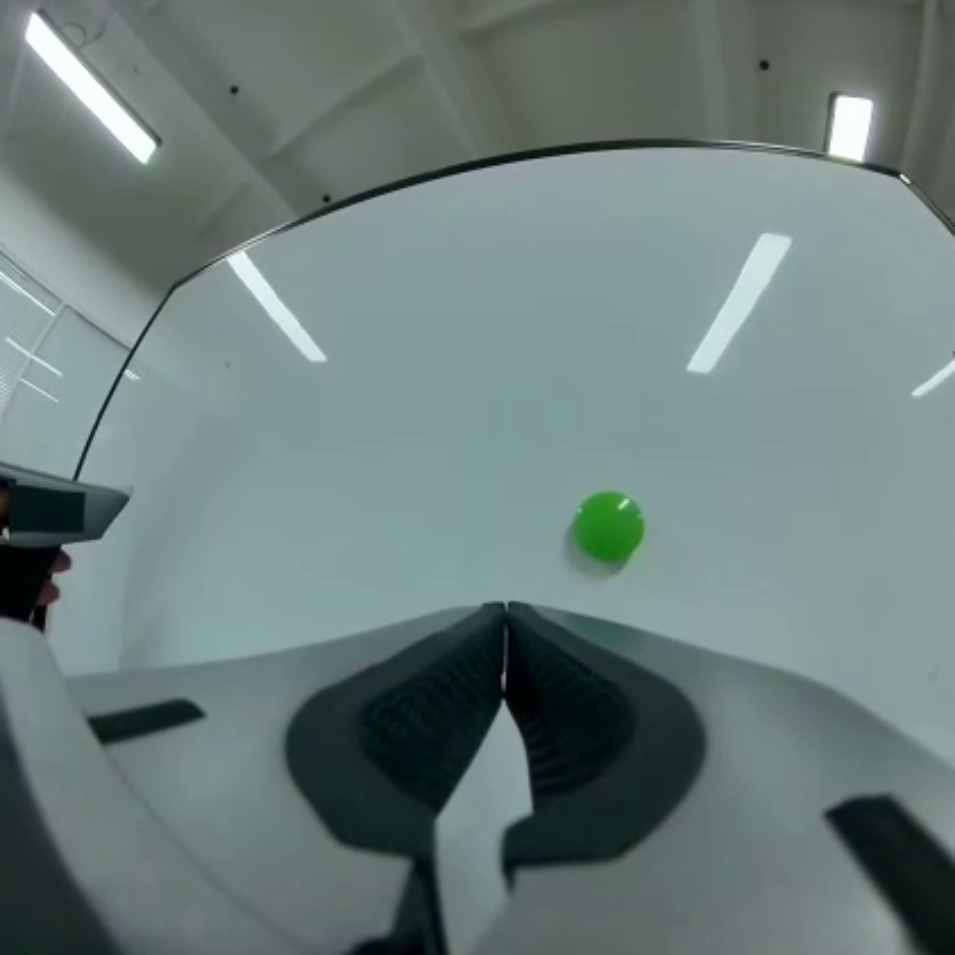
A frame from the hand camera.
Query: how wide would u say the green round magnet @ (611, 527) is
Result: around 3.1 cm
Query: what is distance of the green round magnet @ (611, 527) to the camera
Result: around 14.5 cm
